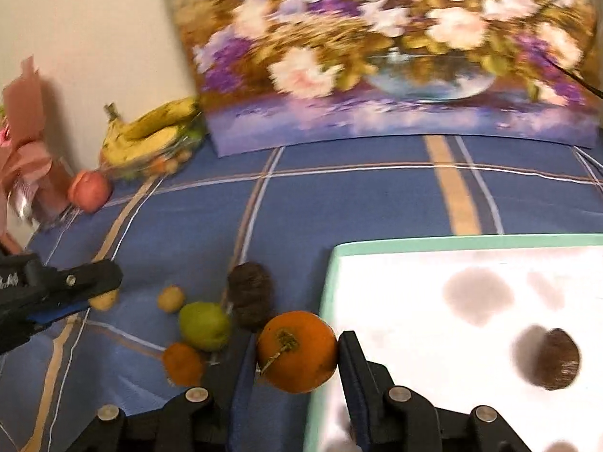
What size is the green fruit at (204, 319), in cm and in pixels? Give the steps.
Physical span ≈ 3.7 cm
Opposite edges: (204, 302), (204, 350)
Apparent span = 350 - 302 = 48 px
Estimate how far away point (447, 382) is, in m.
0.164
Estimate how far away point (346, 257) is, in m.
0.222
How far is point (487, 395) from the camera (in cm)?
14.9
